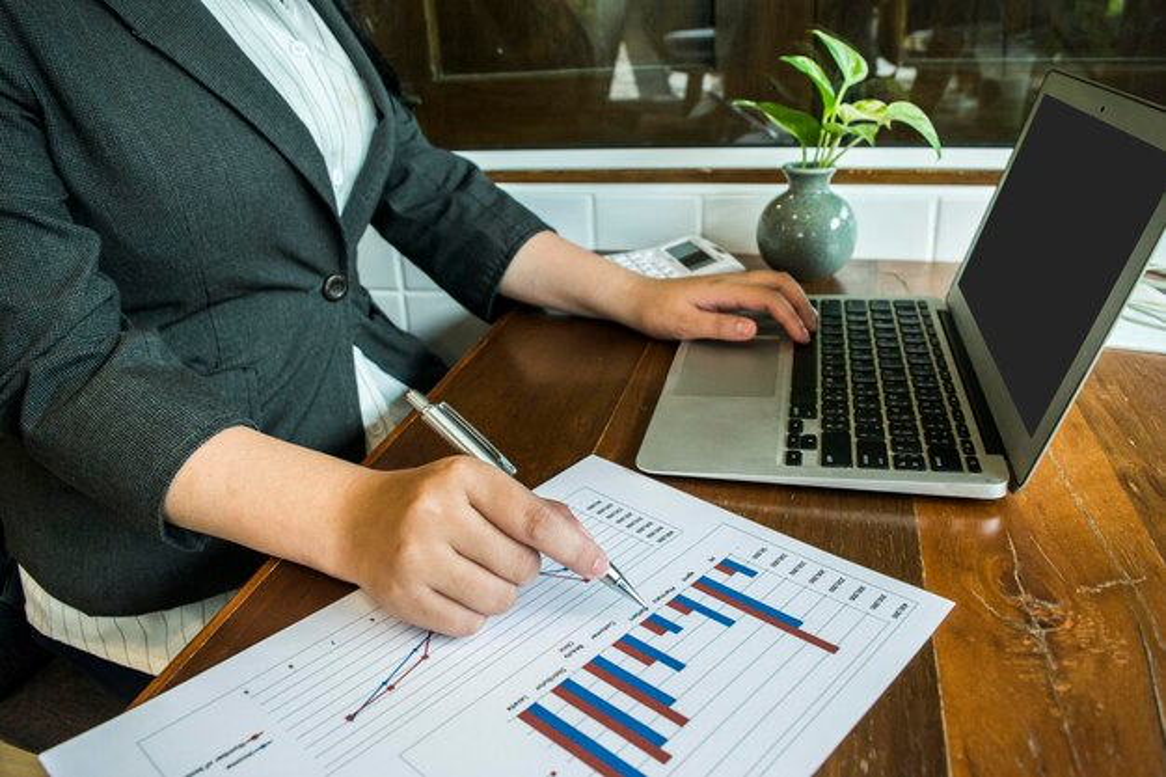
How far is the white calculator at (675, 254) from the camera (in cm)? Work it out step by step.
Edge pixels: (605, 256), (745, 268)
Actual size ≈ 16.2 cm
Apparent size = √((745 − 605)² + (268 − 256)²) = 141 px
Focal length ≈ 920 px
Distance = focal length × actual size / apparent size = 920 × 16.2 / 141 = 105.7 cm
